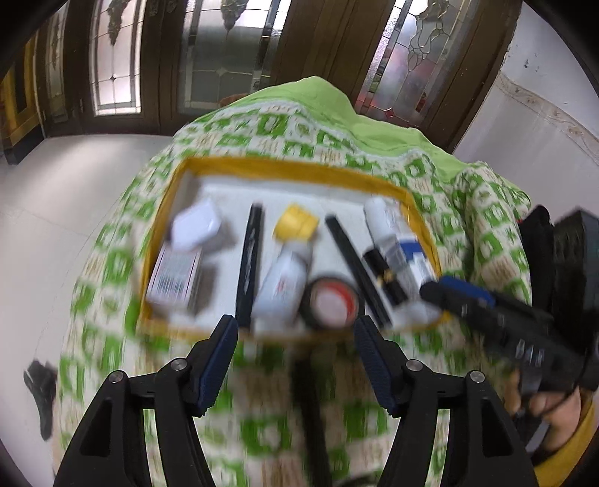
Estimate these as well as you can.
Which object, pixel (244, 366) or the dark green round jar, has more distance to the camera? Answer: Not in this picture
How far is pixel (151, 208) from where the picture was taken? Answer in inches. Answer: Roughly 8.4 in
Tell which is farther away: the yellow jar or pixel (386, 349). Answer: The yellow jar
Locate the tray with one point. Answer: (285, 169)
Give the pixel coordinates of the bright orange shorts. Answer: Not found
